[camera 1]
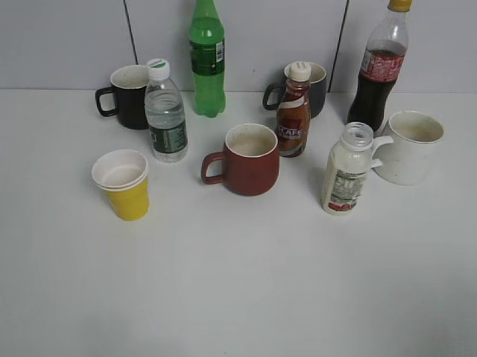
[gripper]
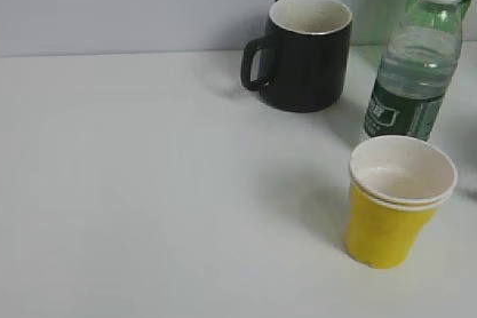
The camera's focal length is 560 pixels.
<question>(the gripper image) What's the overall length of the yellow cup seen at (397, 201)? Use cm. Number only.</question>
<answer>9.8</answer>
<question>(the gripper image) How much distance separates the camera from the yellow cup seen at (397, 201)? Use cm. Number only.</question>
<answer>38.3</answer>
